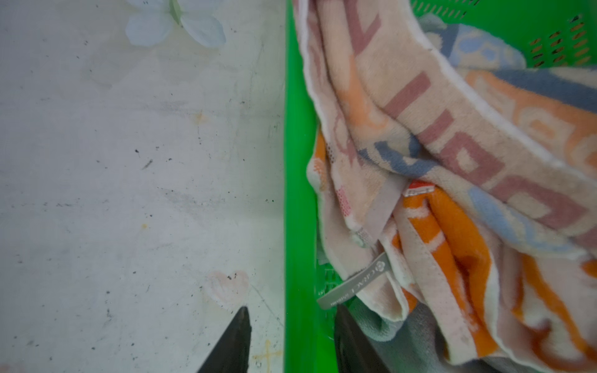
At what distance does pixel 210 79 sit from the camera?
0.200m

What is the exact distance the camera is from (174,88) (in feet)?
0.635

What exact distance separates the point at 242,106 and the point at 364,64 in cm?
11.9

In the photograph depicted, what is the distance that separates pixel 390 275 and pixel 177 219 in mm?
176

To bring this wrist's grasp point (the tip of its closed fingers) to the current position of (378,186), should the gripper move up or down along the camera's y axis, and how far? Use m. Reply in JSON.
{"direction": "up", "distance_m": 0.057}

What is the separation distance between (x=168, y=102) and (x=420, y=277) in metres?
0.242

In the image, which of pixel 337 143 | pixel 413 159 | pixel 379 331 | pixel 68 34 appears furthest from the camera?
pixel 68 34

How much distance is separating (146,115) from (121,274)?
129 mm

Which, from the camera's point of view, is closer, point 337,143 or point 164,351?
point 337,143

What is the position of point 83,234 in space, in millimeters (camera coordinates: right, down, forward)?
(-171, 28, 170)

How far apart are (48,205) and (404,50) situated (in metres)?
0.281

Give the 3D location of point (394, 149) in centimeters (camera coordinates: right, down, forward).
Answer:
(6.7, -2.9, 13.8)

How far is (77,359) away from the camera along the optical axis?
16.1 centimetres

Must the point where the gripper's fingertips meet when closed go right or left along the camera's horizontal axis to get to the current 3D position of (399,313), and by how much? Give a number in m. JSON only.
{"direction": "right", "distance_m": 0.077}

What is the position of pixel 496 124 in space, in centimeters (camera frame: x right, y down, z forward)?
(12.0, -4.0, 12.3)

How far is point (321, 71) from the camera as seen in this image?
11.5 cm

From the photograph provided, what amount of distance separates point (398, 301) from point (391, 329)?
0.026m

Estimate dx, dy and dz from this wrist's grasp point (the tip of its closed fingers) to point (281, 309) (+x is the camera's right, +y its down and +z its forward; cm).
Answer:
(-1.0, 4.5, 9.6)

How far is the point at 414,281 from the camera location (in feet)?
0.463

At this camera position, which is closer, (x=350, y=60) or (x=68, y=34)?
(x=350, y=60)

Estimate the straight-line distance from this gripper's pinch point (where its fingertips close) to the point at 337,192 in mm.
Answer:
61

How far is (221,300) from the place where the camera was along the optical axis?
182 millimetres

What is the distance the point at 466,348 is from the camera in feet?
0.439

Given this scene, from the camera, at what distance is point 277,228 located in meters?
0.196

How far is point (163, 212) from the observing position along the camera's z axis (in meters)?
0.182

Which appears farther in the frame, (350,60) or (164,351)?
(164,351)

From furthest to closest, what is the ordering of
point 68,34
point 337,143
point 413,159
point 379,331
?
1. point 68,34
2. point 379,331
3. point 413,159
4. point 337,143
